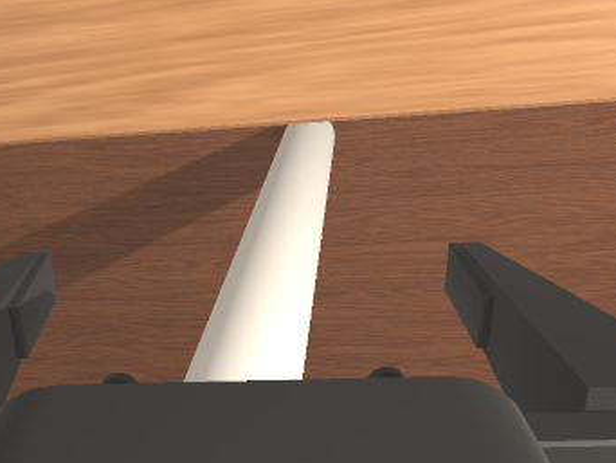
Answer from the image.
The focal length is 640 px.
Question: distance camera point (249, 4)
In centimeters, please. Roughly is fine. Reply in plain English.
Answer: About 24 centimetres.

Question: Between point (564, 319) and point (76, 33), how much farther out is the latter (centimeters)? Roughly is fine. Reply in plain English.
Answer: Something like 13 centimetres.

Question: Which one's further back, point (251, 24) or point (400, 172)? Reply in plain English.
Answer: The more distant is point (400, 172).

